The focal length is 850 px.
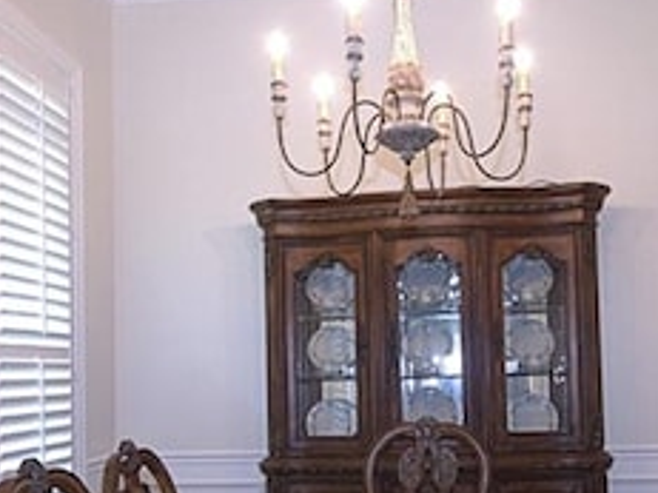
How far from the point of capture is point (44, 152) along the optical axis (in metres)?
3.65

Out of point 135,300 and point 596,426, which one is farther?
point 135,300

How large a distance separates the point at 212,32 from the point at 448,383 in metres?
2.12

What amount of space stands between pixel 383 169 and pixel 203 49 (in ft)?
3.60

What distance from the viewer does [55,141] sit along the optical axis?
378 cm

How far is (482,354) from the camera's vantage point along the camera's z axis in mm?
3650

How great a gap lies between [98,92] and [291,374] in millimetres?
1681

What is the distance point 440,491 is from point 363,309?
1270 mm

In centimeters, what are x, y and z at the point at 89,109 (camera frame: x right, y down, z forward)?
(-112, -62, 414)

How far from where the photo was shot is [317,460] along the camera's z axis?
3.67 m

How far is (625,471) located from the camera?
3850 mm

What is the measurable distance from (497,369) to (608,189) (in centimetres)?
93

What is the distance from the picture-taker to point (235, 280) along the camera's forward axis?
4.22 meters

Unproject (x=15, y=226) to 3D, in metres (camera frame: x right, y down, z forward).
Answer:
(-1.21, -0.06, 3.37)

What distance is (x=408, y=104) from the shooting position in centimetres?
223

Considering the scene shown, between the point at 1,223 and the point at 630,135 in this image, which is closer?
the point at 1,223

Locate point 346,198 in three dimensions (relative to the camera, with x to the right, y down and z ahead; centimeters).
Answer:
(8, -19, 368)

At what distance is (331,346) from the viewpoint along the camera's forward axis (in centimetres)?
388

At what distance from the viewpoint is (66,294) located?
12.3 ft

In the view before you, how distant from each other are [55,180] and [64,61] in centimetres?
56
